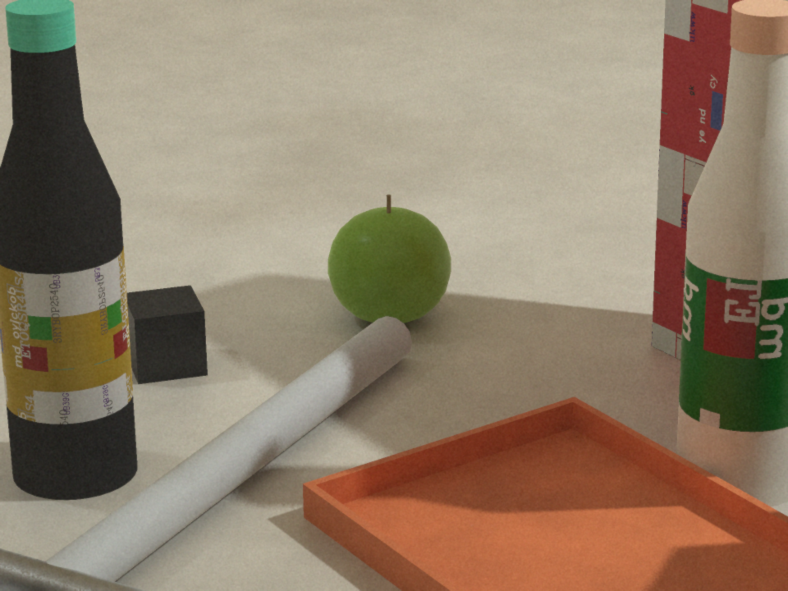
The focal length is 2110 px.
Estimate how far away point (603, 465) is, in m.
1.017
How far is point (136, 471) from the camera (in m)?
1.023
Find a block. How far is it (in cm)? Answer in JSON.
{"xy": [167, 334], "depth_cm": 110.8}
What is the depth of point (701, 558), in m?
0.935
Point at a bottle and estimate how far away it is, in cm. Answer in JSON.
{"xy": [61, 276], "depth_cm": 95.3}
